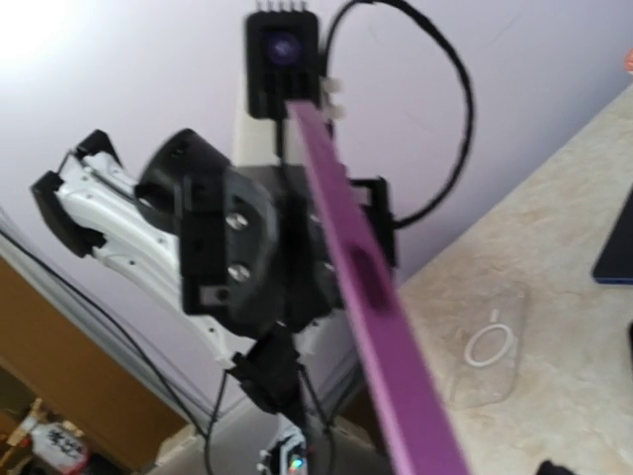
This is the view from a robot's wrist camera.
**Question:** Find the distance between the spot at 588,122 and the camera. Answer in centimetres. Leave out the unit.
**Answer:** 72.4

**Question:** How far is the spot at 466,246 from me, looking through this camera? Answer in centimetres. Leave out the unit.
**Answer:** 67.8

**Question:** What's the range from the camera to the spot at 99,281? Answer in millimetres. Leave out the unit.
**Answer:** 746

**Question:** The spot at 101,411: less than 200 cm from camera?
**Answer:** yes

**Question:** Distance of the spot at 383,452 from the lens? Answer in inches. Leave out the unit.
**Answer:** 19.3

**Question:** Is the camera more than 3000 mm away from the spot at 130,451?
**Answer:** no

